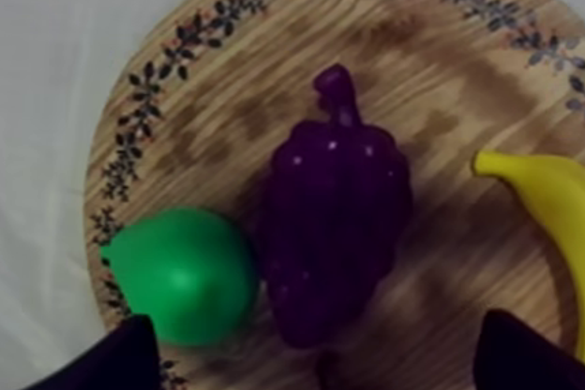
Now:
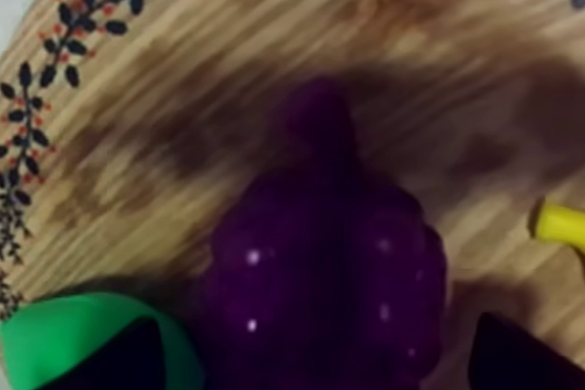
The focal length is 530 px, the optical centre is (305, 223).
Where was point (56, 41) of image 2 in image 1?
[173, 49]
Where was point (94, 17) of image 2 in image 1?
[200, 35]
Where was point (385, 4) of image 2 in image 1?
[377, 33]
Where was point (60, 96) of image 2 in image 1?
[173, 84]
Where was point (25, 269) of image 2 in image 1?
[129, 204]
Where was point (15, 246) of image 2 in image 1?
[124, 187]
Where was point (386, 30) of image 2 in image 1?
[378, 48]
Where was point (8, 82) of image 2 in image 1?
[136, 74]
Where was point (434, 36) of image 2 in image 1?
[406, 51]
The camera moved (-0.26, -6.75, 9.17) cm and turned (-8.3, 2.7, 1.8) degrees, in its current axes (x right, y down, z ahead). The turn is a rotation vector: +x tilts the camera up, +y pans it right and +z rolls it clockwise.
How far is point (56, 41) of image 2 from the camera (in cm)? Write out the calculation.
Same point in image 1: (173, 49)
Lens distortion: too large to triangulate
Depth ~ 15.9 cm
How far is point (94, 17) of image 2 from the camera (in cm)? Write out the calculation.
Same point in image 1: (200, 35)
Lens distortion: too large to triangulate
Depth ~ 15.5 cm
